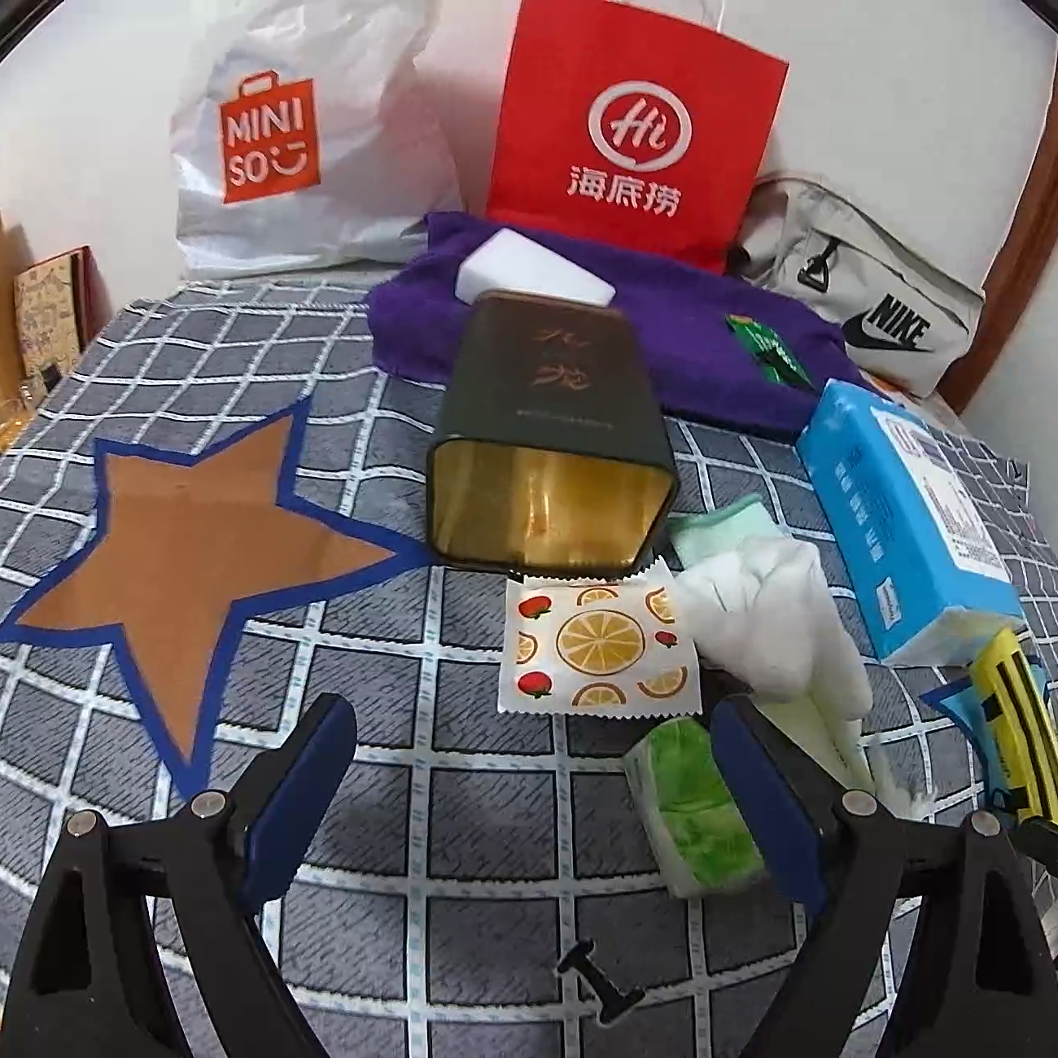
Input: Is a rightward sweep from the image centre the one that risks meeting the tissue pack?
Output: Yes
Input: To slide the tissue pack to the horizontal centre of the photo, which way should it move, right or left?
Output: Left
